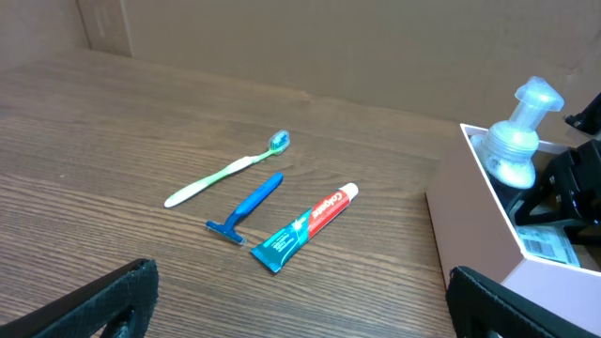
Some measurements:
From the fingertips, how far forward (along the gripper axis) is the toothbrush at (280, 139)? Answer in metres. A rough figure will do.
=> 0.32 m.
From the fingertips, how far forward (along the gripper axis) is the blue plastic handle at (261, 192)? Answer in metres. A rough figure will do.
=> 0.22 m.
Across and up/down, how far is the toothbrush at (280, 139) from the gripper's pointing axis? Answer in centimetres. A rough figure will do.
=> Left 3 cm, then down 7 cm.
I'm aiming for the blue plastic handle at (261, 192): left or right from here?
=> Left.
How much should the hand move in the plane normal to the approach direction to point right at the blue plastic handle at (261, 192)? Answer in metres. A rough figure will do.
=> Left 0.04 m, then down 0.10 m.
